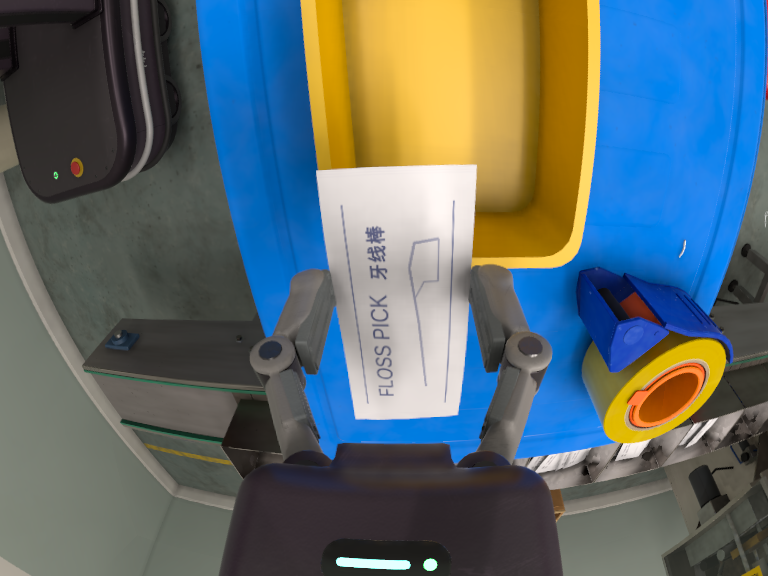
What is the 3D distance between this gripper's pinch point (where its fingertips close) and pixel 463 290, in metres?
0.02

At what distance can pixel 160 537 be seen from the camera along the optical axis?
168.7 centimetres

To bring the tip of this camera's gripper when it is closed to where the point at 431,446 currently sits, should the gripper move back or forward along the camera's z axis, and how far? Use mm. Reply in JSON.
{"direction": "back", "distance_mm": 57}

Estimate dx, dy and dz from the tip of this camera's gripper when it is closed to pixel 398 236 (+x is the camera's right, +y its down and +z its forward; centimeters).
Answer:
(-0.1, -2.0, -0.5)

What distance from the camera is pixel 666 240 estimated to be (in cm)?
21.6

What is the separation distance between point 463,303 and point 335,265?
0.05 meters

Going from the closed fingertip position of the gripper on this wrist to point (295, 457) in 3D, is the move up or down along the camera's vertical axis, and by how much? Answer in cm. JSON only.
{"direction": "down", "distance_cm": 3.2}

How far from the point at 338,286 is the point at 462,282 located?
43mm

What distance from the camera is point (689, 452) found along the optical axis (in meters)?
0.49

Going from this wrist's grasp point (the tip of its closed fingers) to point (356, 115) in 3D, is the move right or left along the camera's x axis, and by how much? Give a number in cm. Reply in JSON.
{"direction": "left", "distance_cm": 2.1}

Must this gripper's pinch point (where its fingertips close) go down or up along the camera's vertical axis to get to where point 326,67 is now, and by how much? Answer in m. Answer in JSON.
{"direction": "up", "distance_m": 0.098}

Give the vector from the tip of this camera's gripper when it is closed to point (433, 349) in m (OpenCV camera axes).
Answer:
(0.013, 0.020, 0.019)

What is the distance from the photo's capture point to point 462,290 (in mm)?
126

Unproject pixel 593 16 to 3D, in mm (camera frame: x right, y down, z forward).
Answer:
(87, -113, 105)

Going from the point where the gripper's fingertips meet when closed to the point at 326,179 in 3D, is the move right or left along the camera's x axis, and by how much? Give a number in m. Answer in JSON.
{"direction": "left", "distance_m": 0.023}

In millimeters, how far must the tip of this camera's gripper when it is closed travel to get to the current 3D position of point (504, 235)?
96

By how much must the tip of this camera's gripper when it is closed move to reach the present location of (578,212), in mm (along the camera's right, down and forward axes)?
(86, -39, 34)

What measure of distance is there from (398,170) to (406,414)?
109mm

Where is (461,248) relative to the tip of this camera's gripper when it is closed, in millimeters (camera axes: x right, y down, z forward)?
(20, -17, -2)

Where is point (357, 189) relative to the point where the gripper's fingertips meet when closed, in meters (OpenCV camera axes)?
(-0.014, -0.033, -0.013)
